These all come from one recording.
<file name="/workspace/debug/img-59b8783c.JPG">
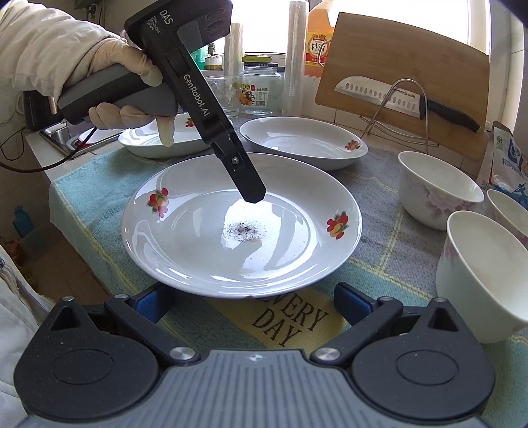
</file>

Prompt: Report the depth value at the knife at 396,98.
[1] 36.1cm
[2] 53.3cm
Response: 1

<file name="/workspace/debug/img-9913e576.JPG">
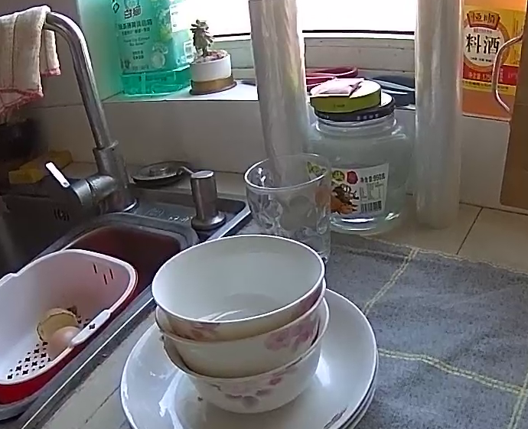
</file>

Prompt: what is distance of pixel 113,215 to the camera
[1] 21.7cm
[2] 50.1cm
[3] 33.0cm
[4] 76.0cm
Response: 4

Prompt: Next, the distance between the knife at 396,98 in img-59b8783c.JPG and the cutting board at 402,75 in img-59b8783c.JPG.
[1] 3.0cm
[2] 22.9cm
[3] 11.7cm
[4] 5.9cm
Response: 4

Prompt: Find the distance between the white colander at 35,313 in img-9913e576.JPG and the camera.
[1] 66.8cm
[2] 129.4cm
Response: 1

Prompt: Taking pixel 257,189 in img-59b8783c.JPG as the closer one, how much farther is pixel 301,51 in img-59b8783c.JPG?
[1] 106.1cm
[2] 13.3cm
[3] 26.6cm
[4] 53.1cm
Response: 3

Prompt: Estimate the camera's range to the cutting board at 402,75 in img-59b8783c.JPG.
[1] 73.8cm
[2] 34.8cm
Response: 2

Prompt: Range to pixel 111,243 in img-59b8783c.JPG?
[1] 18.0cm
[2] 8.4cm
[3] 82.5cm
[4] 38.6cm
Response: 1

